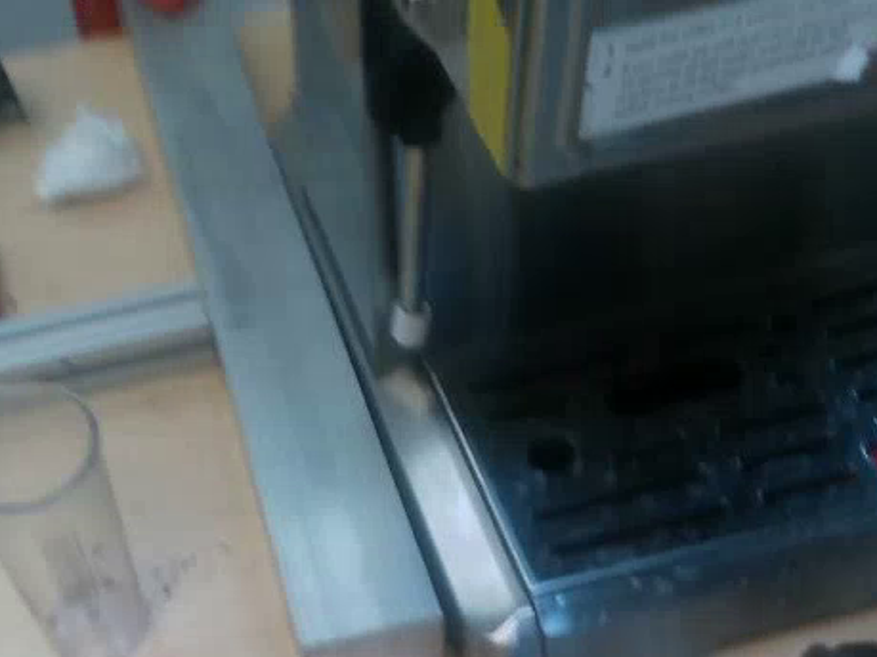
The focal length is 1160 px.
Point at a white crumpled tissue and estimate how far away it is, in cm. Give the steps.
Position in the image: (86, 153)
Edge pixels: (59, 205), (124, 124)
Size in the image = sqrt((124 - 59)^2 + (205 - 124)^2) = 104 px
True size ≈ 5.4 cm
Depth = focal length * true size / size in the image = 1160 * 5.4 / 104 = 60.2 cm
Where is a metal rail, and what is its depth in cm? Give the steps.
Position in the image: (278, 379)
Edge pixels: (222, 358), (336, 327)
Size in the image = sqrt((336 - 222)^2 + (358 - 327)^2) = 118 px
True size ≈ 4.9 cm
Depth = focal length * true size / size in the image = 1160 * 4.9 / 118 = 48.2 cm
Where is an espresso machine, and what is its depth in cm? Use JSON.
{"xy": [656, 474], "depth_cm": 41.7}
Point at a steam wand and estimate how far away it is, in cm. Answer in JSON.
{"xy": [406, 207], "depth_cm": 38.9}
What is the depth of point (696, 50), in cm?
24.3
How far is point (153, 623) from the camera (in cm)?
46.4
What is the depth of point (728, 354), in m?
0.448
